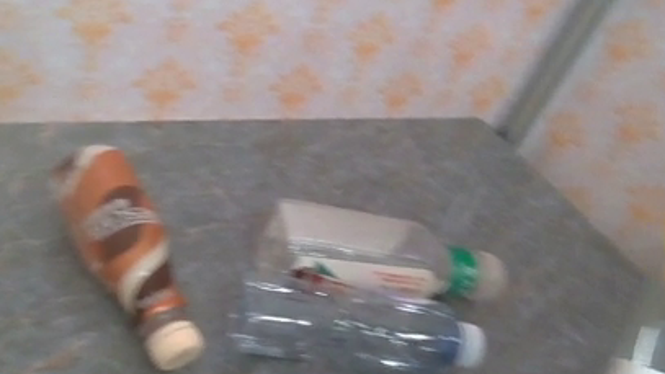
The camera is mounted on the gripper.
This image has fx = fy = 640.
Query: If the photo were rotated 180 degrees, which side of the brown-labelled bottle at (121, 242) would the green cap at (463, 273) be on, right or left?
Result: left
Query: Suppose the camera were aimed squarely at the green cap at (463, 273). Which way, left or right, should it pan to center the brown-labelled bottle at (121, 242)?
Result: left
